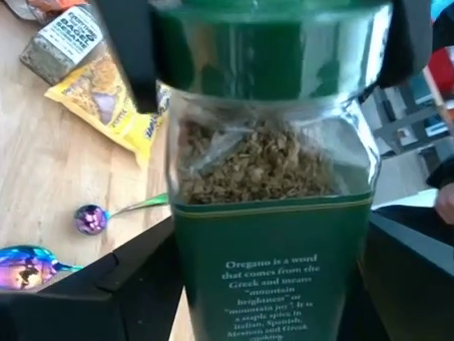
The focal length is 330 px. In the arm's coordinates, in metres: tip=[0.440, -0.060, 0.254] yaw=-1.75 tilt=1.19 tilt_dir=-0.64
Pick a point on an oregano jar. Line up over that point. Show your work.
Oregano jar: pixel (265, 181)
Where the gripper would land: (9, 319)
Offset right in the image: about -0.035 m (as if seen from straight overhead; perspective puts the point's pixel right of the landing spot)
Offset up in the image: about -0.011 m (as if seen from straight overhead; perspective puts the point's pixel above the landing spot)
Image right, in the arm's axes = (cos(yaw), sin(yaw)) = (cos(-1.75), sin(-1.75)) = (-0.178, -0.984)
Image up, in the arm's axes = (-sin(yaw), cos(yaw)) = (0.984, -0.178)
Move = offset right * image right + offset up * image up = -0.035 * (-0.178, -0.984) + (-0.011) * (0.984, -0.178) = (-0.005, 0.036) m
Goal = tip + move = (0.440, -0.060) + (-0.005, 0.036) = (0.435, -0.024) m
Length of the move = sqrt((-0.005)^2 + 0.036^2) = 0.036 m
Lined up already (within 0.02 m)? 0.036 >= 0.02, so no
